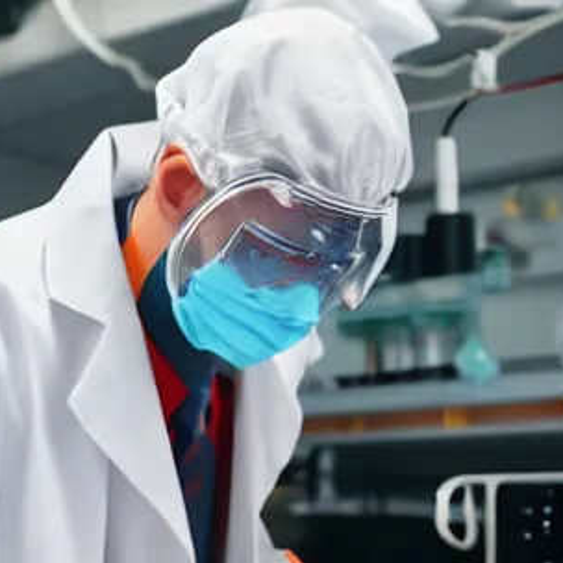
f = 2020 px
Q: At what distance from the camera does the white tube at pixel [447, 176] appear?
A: roughly 272 cm
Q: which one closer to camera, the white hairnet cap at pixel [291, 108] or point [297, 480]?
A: the white hairnet cap at pixel [291, 108]
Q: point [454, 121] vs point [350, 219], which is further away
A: point [454, 121]
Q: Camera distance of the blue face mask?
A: roughly 181 cm
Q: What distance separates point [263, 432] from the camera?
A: roughly 202 cm
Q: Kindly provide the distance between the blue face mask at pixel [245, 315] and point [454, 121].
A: roughly 113 cm
